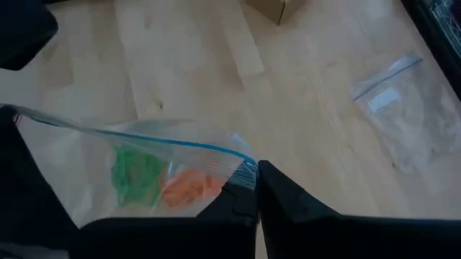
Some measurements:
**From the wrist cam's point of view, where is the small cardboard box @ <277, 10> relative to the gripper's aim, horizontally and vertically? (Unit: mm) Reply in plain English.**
Translate 61 mm right and 105 mm up.

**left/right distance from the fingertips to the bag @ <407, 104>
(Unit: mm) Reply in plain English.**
It comes to 269 mm right.

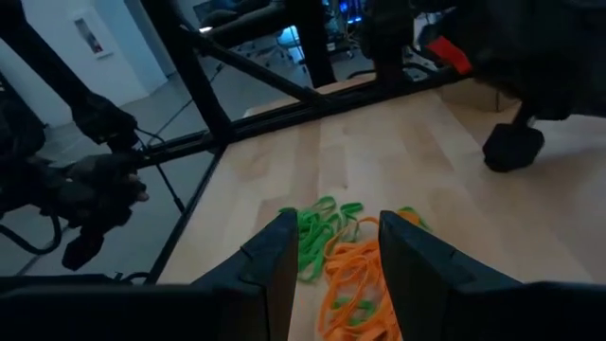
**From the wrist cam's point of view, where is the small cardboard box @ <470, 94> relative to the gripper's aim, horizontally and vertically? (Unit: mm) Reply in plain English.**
Translate 236 mm right and 3 mm up.

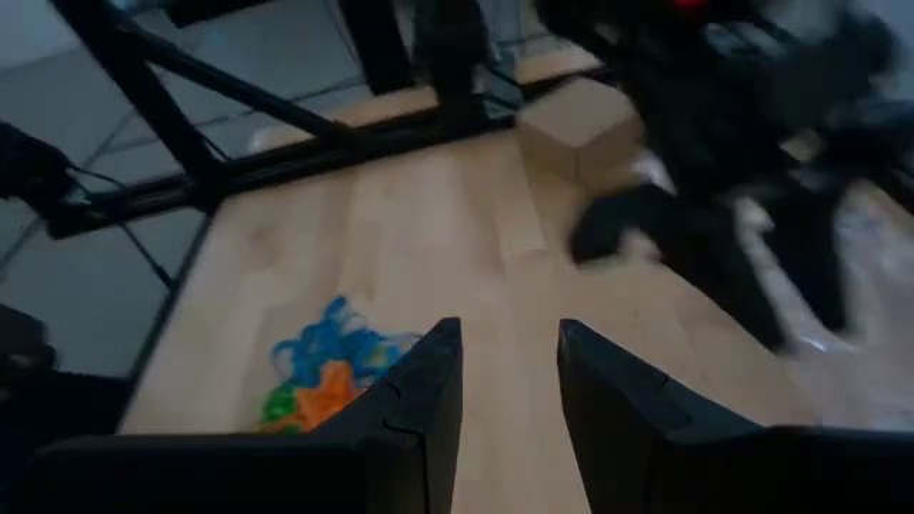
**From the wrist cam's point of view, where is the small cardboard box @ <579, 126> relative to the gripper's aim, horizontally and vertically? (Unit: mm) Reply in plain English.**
Translate 112 mm right and 15 mm up.

